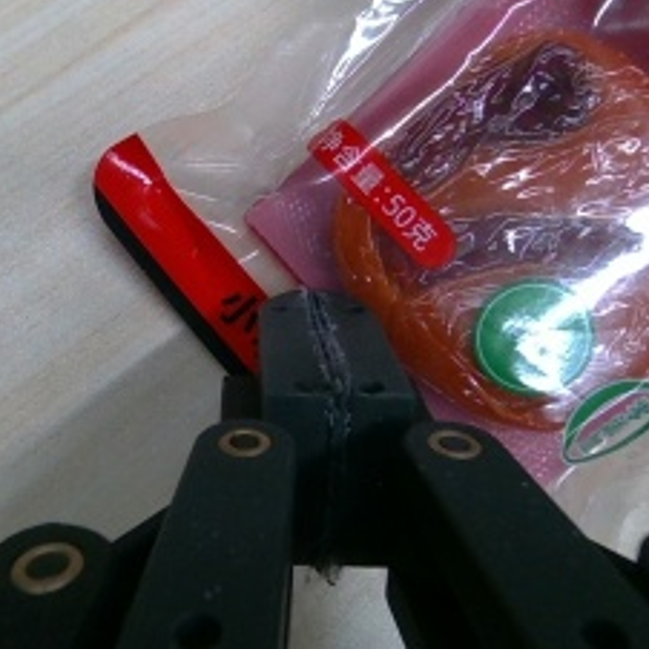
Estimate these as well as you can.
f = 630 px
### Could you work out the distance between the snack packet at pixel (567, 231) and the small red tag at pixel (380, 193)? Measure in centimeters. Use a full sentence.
The vector from the snack packet at pixel (567, 231) to the small red tag at pixel (380, 193) has a length of 2.7 centimeters.

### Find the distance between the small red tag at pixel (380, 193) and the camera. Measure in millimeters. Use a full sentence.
The camera sees the small red tag at pixel (380, 193) at a depth of 92 millimeters.

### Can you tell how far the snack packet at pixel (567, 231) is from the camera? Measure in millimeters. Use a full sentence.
The snack packet at pixel (567, 231) is at a depth of 89 millimeters.

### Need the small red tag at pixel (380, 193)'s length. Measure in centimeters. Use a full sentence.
The maximum extent of the small red tag at pixel (380, 193) is roughly 2.7 centimeters.

